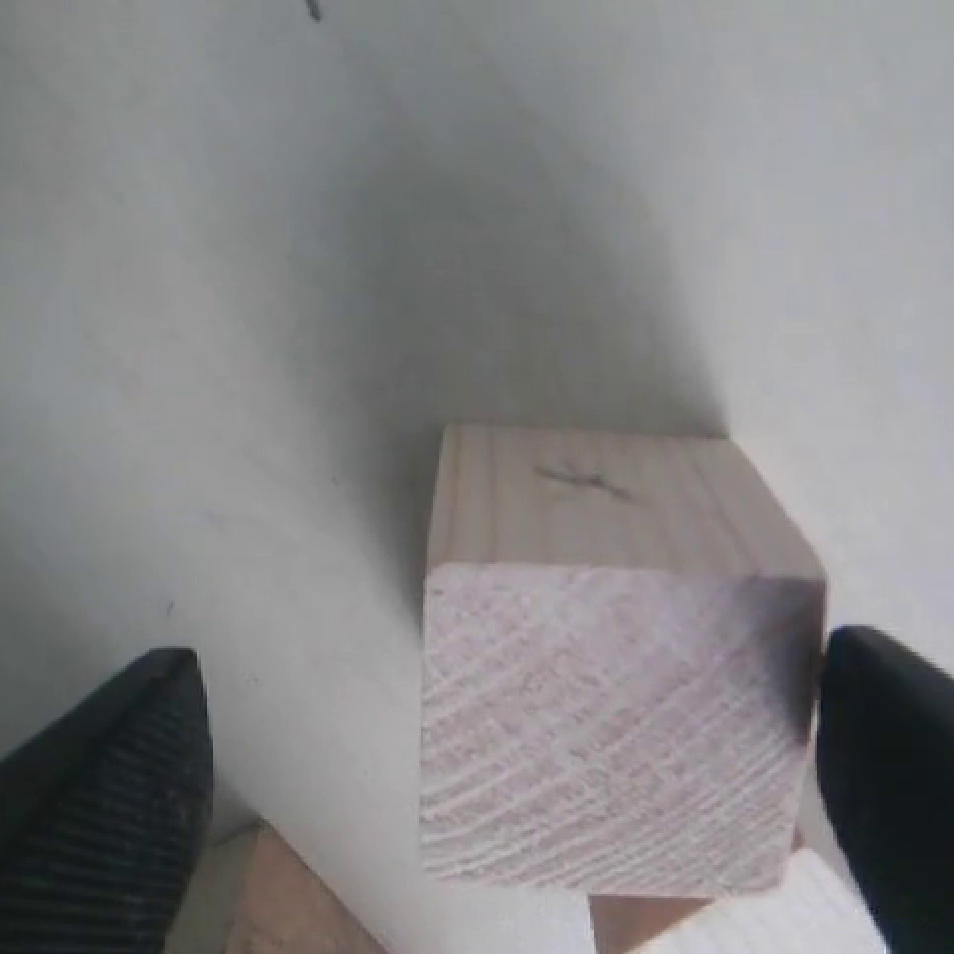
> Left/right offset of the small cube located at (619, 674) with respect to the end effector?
1.4 centimetres right
